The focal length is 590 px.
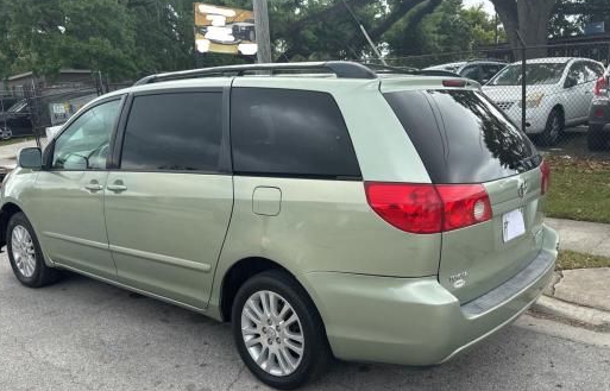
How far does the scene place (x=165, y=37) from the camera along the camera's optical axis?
28.8 m

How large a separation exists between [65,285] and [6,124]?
1873 centimetres

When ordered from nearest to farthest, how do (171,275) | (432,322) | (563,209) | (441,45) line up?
1. (432,322)
2. (171,275)
3. (563,209)
4. (441,45)

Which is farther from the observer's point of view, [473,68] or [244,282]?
[473,68]

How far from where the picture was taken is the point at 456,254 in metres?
2.77

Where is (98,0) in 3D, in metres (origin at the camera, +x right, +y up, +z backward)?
(-8.04, 7.59, -23.40)

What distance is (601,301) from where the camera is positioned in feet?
13.9

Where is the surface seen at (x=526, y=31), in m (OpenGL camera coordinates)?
(8.53, 6.33, -22.51)

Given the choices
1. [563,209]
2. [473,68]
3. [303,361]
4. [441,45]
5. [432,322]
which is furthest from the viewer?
[441,45]

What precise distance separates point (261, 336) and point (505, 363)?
4.90 ft

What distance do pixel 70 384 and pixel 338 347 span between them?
5.47ft

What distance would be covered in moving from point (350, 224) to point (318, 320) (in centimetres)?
58

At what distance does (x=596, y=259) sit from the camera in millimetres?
5034

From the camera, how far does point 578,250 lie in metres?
5.33

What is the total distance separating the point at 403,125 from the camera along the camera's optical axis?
2865 mm

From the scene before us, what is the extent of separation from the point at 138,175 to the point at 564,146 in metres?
8.69

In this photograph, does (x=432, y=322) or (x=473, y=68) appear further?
(x=473, y=68)

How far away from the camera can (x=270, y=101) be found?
3315 mm

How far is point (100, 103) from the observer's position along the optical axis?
4.51 meters

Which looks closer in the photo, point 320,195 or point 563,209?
point 320,195

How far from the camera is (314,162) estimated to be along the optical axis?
302 cm

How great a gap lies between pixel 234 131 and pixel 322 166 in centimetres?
71

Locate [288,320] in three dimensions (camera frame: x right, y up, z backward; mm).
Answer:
(-90, -677, -3179)
